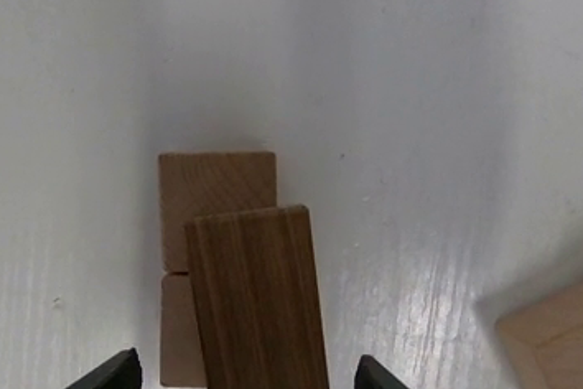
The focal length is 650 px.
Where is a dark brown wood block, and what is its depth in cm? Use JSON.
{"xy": [256, 287], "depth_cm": 15.1}
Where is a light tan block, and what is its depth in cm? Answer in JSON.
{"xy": [580, 353], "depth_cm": 17.1}
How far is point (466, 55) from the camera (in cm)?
18.3
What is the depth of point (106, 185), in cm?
18.9
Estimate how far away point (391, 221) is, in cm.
19.2
